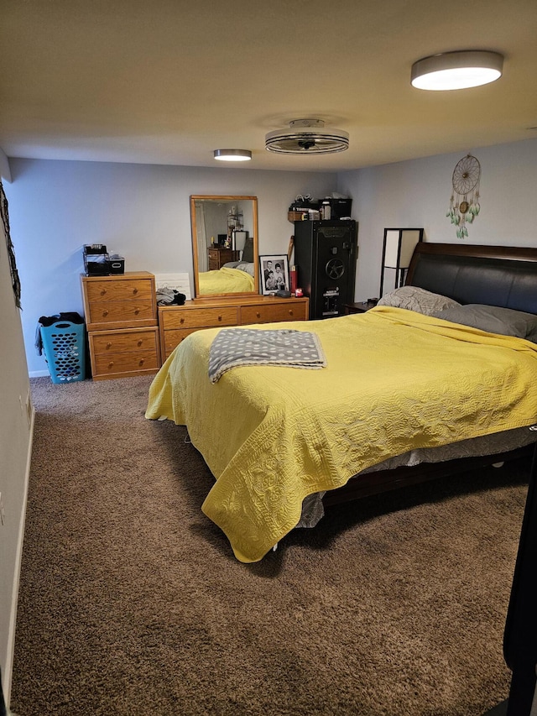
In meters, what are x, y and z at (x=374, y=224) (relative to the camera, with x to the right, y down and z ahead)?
(1.17, -1.47, 5.21)

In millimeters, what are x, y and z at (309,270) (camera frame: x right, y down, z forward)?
(464, -994, 5406)

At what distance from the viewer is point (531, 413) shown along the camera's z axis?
272 centimetres

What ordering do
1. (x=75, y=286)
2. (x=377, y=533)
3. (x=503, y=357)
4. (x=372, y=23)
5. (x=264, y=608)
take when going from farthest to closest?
(x=75, y=286)
(x=503, y=357)
(x=377, y=533)
(x=264, y=608)
(x=372, y=23)

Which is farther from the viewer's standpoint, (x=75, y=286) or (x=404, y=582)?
(x=75, y=286)

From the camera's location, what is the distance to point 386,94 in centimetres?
215

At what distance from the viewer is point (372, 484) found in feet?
8.18

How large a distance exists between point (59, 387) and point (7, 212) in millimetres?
1593

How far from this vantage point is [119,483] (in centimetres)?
283

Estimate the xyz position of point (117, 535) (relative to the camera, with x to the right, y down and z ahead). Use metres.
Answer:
(-0.75, 0.88, 2.36)

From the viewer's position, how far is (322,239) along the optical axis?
209 inches

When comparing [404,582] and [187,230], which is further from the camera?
[187,230]

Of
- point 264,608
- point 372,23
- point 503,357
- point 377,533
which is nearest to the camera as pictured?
point 372,23

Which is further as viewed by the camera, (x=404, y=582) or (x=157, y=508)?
(x=157, y=508)

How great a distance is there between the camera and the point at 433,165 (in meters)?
4.32

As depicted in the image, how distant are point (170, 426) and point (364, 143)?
2.57 m

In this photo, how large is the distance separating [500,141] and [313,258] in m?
2.23

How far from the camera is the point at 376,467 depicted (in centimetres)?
242

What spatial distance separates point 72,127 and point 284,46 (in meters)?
1.88

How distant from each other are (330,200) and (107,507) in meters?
4.19

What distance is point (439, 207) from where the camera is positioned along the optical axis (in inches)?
170

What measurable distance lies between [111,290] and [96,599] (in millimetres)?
3142

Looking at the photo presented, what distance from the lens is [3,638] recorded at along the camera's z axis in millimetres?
1579
